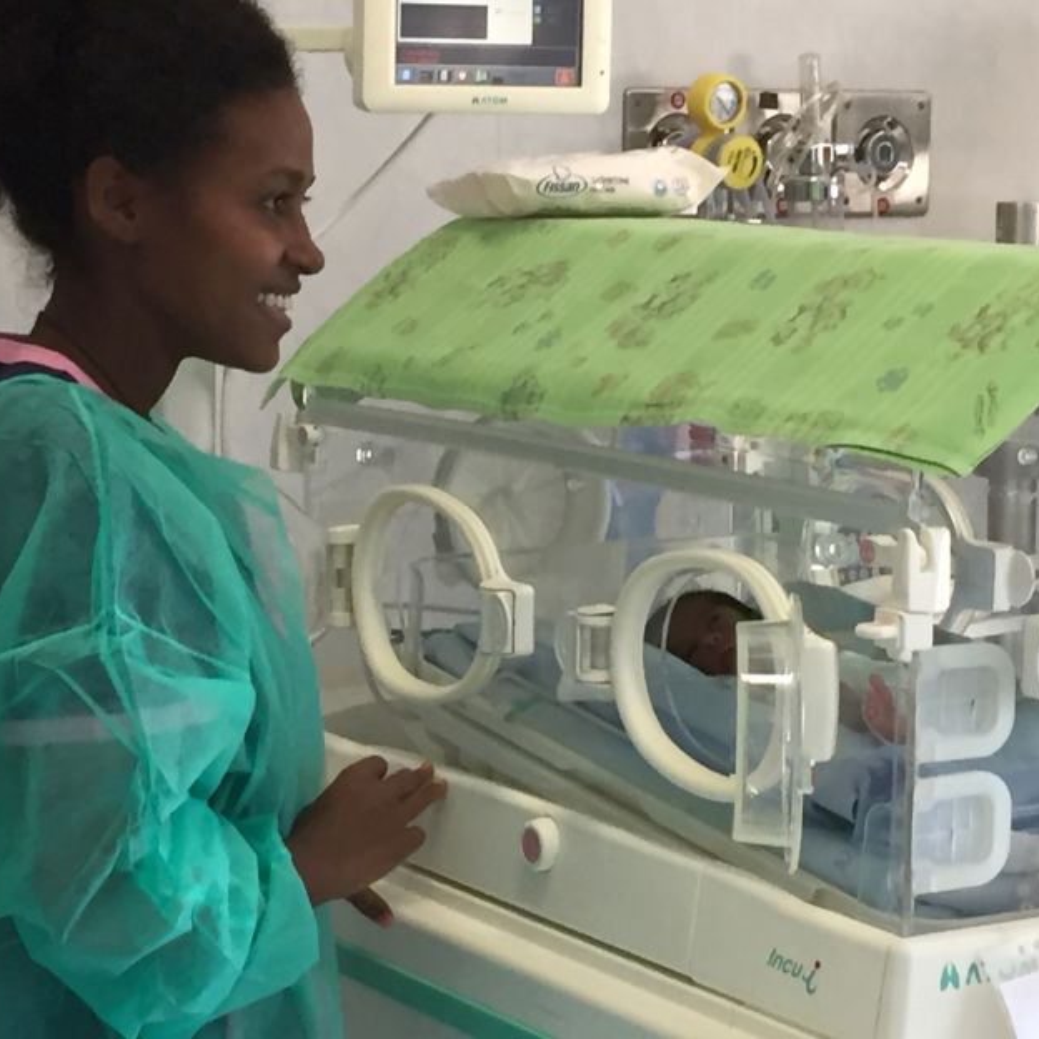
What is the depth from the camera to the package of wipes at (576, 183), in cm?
168.2
